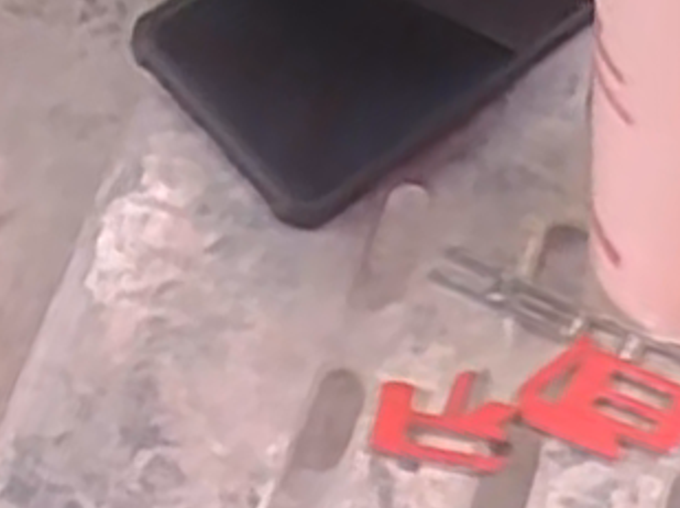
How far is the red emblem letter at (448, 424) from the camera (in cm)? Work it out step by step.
Opposite edges: (374, 417), (519, 417)
Real size ≈ 4.1 cm
Apparent size = 519 − 374 = 145 px
Focal length ≈ 1480 px
Depth = focal length × real size / apparent size = 1480 × 4.1 / 145 = 41.8 cm
